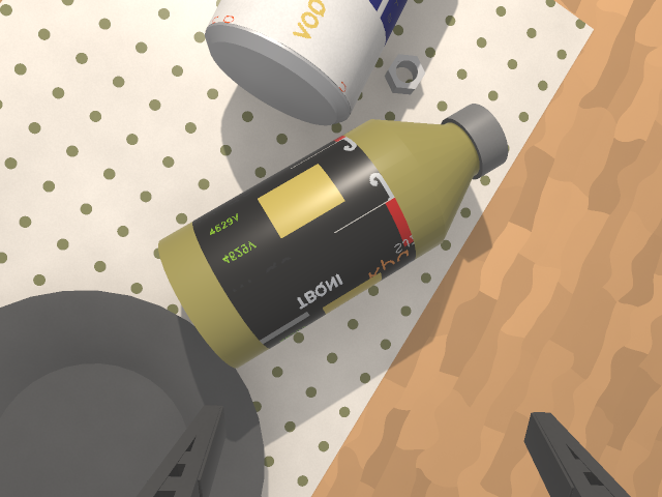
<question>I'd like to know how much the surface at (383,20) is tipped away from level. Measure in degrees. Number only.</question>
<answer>59</answer>
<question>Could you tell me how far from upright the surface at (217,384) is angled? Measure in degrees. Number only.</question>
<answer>76</answer>
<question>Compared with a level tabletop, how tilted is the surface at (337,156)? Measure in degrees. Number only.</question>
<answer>46</answer>
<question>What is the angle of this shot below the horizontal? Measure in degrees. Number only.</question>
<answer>84</answer>
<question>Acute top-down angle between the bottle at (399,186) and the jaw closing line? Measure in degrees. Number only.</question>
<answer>32</answer>
